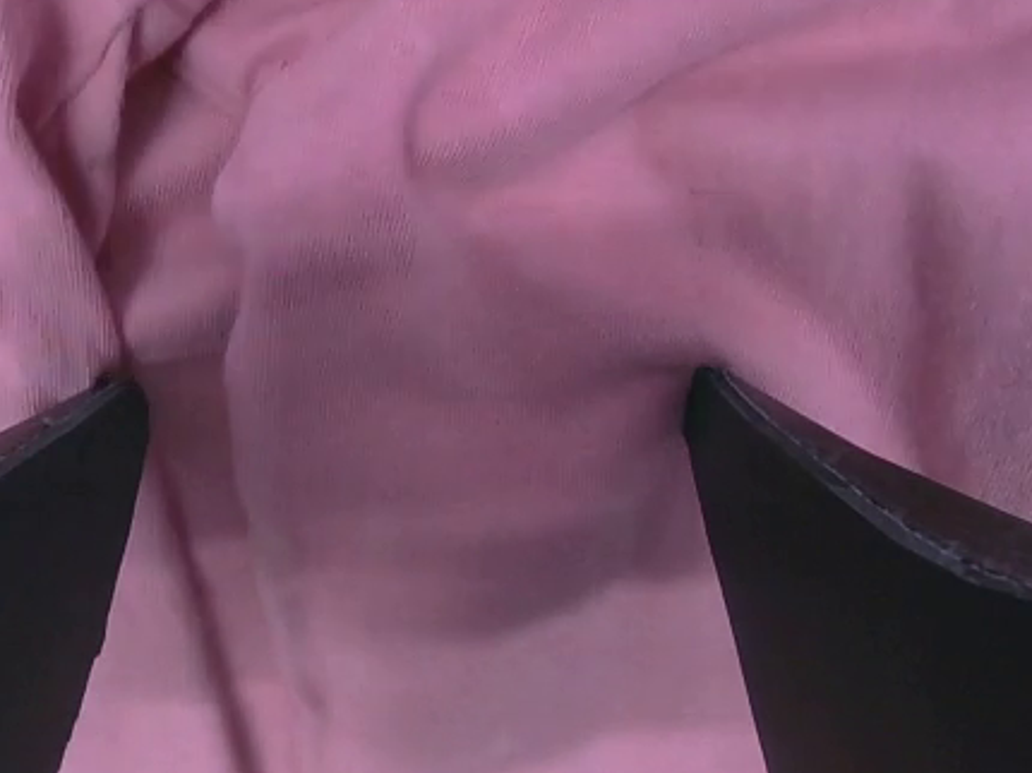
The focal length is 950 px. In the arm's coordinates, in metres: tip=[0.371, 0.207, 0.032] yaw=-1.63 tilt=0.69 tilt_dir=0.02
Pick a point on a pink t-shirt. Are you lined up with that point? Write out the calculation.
Pink t-shirt: at (402, 73)
Where the gripper would land if it went straight down: (413, 400)
Gap right in the picture ~ 0.000 m
Gap up in the picture ~ 0.050 m
Picture right, in the arm's axes = (cos(yaw), sin(yaw)) = (cos(-1.63), sin(-1.63)) = (-0.059, -0.998)
Picture up, in the arm's axes = (-sin(yaw), cos(yaw)) = (0.998, -0.059)
Move = gap right * picture right + gap up * picture up = 0.000 * (-0.059, -0.998) + 0.050 * (0.998, -0.059) = (0.050, -0.003) m
Goal = tip + move = (0.371, 0.207) + (0.050, -0.003) = (0.421, 0.204) m
Distance to move = sqrt(0.050**2 + (-0.003)**2) = 0.050 m
Lined up (within 0.02 m)? 0.050 >= 0.02, so no
